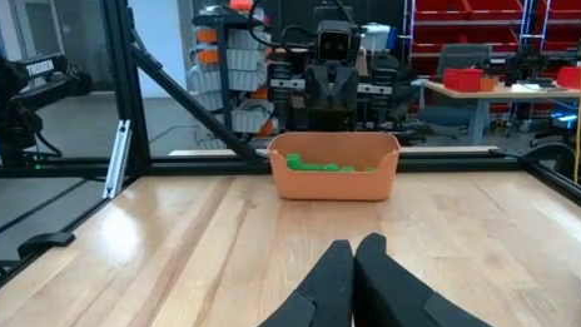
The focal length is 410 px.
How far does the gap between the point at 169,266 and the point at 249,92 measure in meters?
2.855

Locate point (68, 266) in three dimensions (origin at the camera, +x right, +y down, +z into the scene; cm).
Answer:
(-25.2, 11.7, 46.7)

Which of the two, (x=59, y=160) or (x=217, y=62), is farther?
(x=217, y=62)

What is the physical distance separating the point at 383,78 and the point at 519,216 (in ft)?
0.886

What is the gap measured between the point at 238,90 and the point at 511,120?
2682mm

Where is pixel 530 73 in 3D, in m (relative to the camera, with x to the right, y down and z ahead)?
(1.667, -0.626, 2.778)

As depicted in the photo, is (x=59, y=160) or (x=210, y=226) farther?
(x=59, y=160)

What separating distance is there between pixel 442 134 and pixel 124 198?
3.257 m

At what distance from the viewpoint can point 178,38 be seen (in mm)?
5016

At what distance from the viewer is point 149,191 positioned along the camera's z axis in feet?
2.291

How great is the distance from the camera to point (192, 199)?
65.2 centimetres

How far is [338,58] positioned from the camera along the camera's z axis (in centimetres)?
57.3

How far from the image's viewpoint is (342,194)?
602mm

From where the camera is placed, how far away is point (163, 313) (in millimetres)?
376

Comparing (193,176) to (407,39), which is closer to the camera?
(193,176)

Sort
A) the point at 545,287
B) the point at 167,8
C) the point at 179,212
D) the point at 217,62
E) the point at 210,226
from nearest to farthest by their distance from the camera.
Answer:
the point at 545,287
the point at 210,226
the point at 179,212
the point at 217,62
the point at 167,8

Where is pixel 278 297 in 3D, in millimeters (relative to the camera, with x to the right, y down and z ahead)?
(-11, 131, 394)

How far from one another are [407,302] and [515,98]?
271.0 centimetres

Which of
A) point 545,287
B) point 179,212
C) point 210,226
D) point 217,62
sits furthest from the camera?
point 217,62

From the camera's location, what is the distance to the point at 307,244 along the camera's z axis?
49.4 centimetres

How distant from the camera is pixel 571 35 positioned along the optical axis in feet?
13.124

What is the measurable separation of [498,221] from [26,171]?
814 mm

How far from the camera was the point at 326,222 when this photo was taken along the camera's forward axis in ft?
1.822
